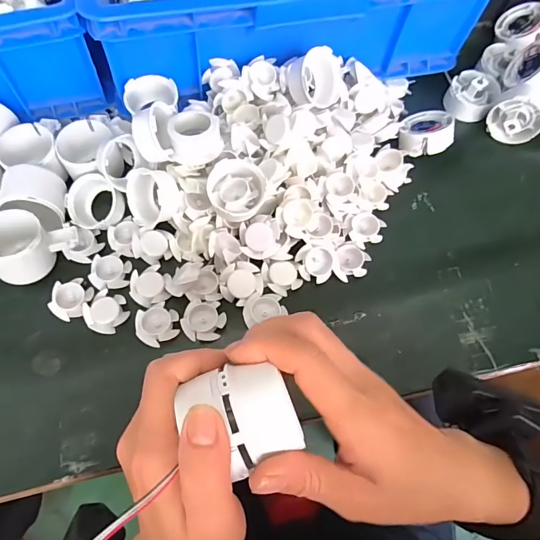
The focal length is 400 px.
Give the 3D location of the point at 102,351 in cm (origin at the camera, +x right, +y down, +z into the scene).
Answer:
(-15.5, 7.6, 35.5)

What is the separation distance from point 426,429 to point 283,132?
0.29m

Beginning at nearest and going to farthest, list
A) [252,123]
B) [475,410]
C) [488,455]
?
[488,455], [475,410], [252,123]

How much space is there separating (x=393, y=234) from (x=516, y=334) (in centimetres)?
14.6

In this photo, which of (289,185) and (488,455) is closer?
(488,455)

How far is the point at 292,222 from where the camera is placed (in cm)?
39.7

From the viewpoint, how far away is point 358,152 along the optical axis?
0.44m

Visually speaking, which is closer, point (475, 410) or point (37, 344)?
point (475, 410)

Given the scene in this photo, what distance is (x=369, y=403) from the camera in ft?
0.61

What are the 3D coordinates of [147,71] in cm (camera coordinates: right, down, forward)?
(-12.8, -20.2, 42.6)

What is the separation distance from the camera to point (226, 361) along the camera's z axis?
0.20 metres

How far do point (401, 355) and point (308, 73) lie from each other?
0.31 m

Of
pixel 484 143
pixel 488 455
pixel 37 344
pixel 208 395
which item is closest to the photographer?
pixel 208 395

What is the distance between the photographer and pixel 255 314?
1.237ft

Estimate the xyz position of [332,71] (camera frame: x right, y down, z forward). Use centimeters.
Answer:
(6.2, -20.2, 44.2)

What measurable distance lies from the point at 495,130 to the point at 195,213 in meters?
0.35

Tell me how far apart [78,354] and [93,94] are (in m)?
0.29

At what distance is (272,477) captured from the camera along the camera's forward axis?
6.81 inches

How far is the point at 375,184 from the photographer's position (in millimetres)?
451

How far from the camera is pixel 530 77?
18.14 inches

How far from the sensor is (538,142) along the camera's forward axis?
501 millimetres

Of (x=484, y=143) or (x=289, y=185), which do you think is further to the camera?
(x=484, y=143)

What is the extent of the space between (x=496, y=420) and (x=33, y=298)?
394 mm
